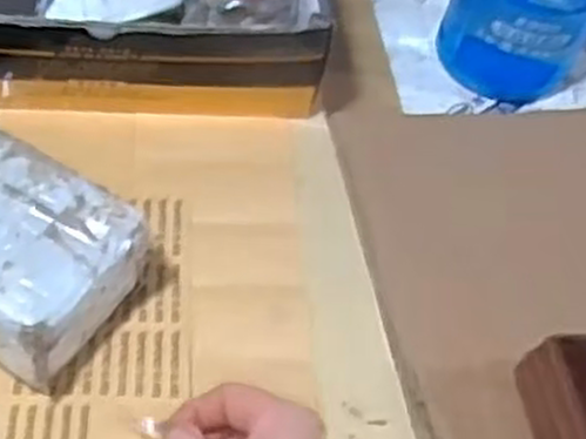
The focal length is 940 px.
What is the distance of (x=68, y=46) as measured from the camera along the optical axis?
1.965 ft

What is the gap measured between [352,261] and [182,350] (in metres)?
0.128

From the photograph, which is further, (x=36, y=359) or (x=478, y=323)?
(x=478, y=323)

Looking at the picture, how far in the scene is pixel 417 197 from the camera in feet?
2.277

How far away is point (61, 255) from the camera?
0.519 meters

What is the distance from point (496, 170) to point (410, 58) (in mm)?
118

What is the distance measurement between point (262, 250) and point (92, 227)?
12.6 centimetres

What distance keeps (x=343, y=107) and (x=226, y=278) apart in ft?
0.626

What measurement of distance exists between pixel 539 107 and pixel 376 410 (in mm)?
316

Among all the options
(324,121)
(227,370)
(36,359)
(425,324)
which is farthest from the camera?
(324,121)

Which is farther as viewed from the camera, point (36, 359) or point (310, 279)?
point (310, 279)

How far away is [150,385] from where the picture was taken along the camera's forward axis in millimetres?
544

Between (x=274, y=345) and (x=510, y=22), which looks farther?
(x=510, y=22)

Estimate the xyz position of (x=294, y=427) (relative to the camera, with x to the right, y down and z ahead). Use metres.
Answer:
(-0.001, 0.097, 0.458)

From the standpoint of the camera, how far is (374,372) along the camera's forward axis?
0.579m

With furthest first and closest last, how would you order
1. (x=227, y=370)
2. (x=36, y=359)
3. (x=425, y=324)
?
1. (x=425, y=324)
2. (x=227, y=370)
3. (x=36, y=359)

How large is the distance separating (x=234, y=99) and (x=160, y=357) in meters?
0.212

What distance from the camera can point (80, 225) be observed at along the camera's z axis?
530 mm

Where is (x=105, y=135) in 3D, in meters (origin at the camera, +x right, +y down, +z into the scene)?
(-0.133, -0.059, 0.658)

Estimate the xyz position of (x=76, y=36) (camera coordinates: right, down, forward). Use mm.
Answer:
(-140, -118, 593)

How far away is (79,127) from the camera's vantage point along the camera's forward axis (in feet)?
2.165

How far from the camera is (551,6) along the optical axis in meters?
0.687

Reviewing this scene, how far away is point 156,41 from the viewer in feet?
1.979
